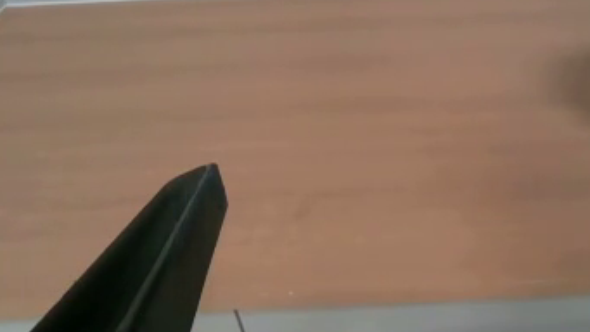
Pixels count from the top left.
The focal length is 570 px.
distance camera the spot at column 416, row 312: approximately 41.0 cm
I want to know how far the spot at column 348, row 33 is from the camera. approximately 76.2 cm
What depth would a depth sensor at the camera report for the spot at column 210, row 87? approximately 68.4 cm
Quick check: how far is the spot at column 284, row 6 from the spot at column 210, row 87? approximately 24.4 cm
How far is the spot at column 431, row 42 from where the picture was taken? approximately 72.0 cm
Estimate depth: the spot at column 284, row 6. approximately 86.0 cm
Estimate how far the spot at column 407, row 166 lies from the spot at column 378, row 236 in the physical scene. approximately 9.5 cm
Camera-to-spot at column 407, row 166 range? approximately 52.3 cm
